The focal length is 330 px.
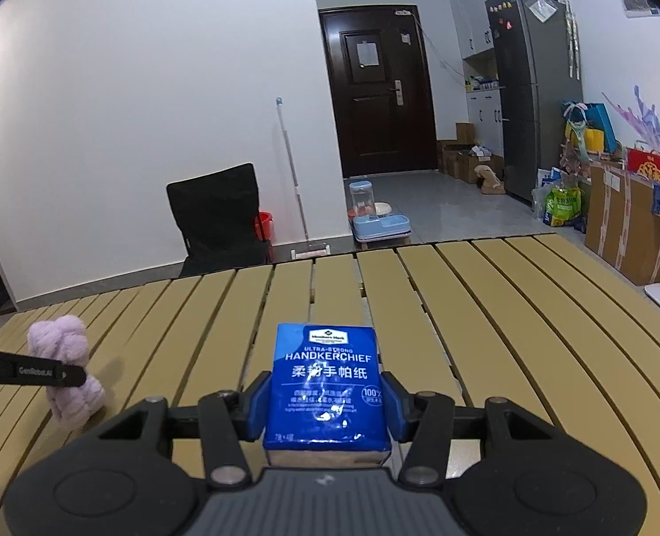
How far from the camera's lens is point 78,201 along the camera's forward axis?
1561 millimetres

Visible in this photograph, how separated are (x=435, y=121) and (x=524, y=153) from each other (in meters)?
1.657

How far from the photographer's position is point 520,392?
0.208 m

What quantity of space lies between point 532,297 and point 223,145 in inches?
61.45

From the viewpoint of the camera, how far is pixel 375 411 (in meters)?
0.118

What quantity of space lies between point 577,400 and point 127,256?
211.2 cm

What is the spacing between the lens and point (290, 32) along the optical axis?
1.293m

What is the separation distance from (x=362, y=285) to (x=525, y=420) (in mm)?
330

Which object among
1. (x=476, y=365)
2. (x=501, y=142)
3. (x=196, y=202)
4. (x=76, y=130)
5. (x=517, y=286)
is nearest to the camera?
(x=476, y=365)

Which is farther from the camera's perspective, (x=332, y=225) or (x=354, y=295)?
(x=332, y=225)

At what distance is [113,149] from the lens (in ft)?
4.796

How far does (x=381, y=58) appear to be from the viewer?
323.4 centimetres

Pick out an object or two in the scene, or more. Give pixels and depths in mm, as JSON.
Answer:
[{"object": "blue handkerchief tissue pack", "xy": [328, 380], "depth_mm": 128}, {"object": "slatted tan table", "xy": [502, 336], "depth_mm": 273}]

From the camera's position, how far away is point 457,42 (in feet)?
10.084

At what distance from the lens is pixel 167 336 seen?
1.161ft

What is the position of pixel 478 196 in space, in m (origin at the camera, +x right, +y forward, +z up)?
(1.293, 2.635, 0.654)

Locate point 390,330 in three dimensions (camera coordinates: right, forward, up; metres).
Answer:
(0.058, 0.308, -0.059)

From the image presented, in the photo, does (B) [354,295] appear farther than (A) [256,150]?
No
